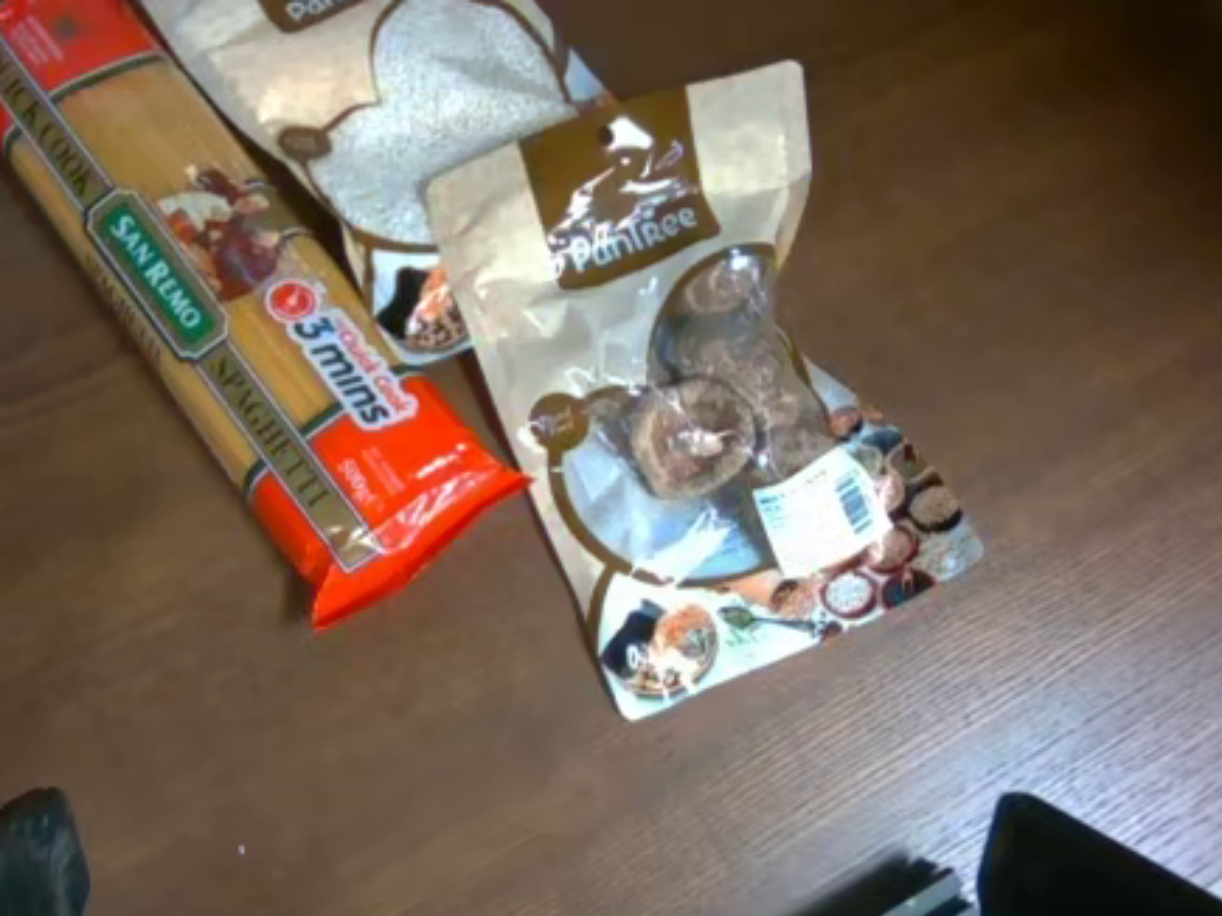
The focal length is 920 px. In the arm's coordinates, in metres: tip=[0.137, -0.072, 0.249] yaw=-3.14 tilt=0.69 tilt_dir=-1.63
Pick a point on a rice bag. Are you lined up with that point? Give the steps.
Rice bag: pixel (377, 88)
Going straight down, the gripper lands at: (499, 772)
Offset right in the picture ≈ -0.061 m
Offset up in the picture ≈ 0.288 m
Picture right, in the arm's axes = (cos(yaw), sin(yaw)) = (cos(-3.14), sin(-3.14)) = (-1.000, -0.002)
Picture up, in the arm's axes = (-sin(yaw), cos(yaw)) = (0.002, -1.000)
Move = offset right * picture right + offset up * picture up = -0.061 * (-1.000, -0.002) + 0.288 * (0.002, -1.000) = (0.062, -0.288) m
Target = tip + move = (0.137, -0.072) + (0.062, -0.288) = (0.199, -0.360) m
Distance to move = sqrt(0.062^2 + (-0.288)^2) = 0.295 m
Lined up (within 0.02 m)? 0.295 >= 0.02, so no
